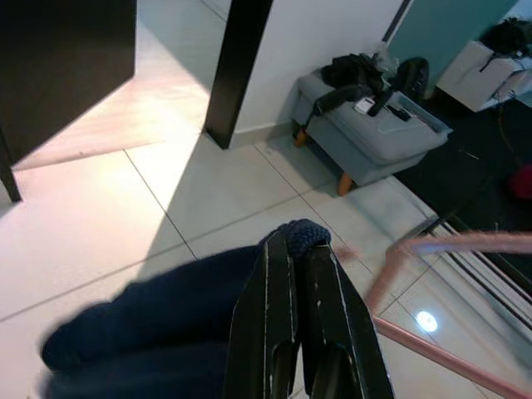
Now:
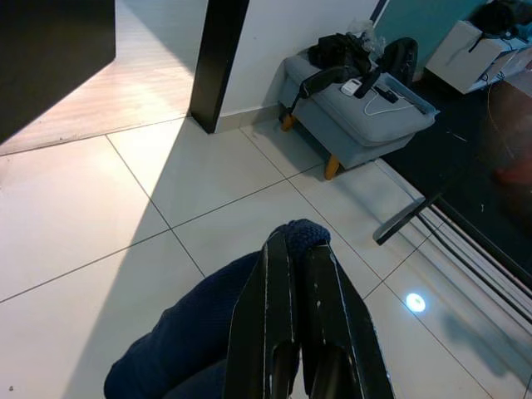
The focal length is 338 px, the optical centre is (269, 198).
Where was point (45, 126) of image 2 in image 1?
[67, 141]
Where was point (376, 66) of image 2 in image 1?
[388, 85]
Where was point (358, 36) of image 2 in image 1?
[371, 56]
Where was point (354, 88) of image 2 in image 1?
[367, 107]
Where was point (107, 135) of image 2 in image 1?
[125, 150]
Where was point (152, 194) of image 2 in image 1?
[168, 208]
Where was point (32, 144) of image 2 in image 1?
[53, 158]
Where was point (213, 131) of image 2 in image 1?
[227, 147]
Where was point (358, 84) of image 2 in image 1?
[371, 103]
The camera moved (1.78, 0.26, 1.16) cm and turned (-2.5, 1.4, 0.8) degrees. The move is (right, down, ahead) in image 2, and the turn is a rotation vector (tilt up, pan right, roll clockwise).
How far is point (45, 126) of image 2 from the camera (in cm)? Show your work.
Match in image 1: (67, 141)
Lens distortion: small
Corrected for the turn = (67, 141) rotated by (2.5, -1.4, -0.8) degrees = (53, 128)
Disparity in x = 53 - 45 = 8 px, too small to triangulate
Estimated depth ≈ 106.9 cm
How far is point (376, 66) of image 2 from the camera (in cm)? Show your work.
Match in image 1: (388, 85)
Lens distortion: small
Corrected for the turn = (388, 85) rotated by (2.5, -1.4, -0.8) degrees = (379, 68)
Disparity in x = 379 - 376 = 3 px, too small to triangulate
Estimated depth ≈ 140.4 cm
